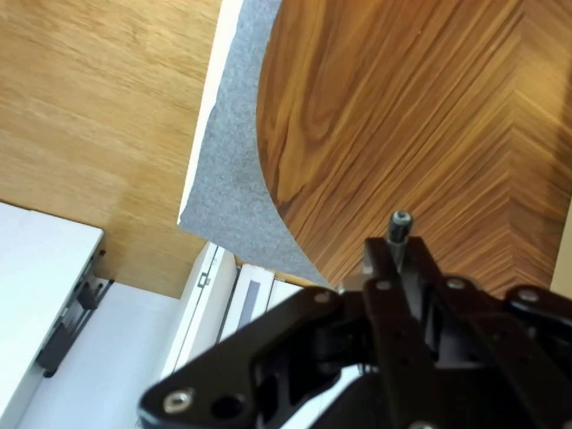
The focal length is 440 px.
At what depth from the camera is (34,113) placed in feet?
5.639

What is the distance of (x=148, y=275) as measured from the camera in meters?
2.620

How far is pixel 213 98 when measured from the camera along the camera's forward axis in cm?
93.5

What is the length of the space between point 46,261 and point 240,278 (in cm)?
94.8

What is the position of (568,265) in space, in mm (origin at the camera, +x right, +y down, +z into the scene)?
(176, 32, 260)

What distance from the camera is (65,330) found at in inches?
95.79

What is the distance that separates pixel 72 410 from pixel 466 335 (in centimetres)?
273.9

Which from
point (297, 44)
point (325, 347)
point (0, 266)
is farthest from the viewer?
point (0, 266)

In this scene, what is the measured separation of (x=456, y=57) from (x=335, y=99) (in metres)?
0.069

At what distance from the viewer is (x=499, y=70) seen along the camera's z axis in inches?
8.11

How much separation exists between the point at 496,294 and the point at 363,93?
0.236 m

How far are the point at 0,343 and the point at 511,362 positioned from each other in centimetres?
240.4

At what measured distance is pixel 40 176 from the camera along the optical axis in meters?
2.042

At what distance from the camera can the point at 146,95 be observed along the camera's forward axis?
4.997ft

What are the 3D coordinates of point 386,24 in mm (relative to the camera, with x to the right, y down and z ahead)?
(48, -90, 204)

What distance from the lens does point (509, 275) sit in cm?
34.2

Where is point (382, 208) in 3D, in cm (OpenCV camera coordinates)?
(7.1, -0.5, 31.5)

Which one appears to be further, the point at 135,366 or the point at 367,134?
the point at 135,366

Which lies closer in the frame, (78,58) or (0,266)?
(78,58)

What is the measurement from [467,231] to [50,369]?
2.562 m

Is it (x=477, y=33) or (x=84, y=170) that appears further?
(x=84, y=170)

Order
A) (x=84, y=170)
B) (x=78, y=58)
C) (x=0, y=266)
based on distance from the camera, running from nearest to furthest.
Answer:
(x=78, y=58)
(x=84, y=170)
(x=0, y=266)

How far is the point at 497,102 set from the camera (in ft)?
0.723
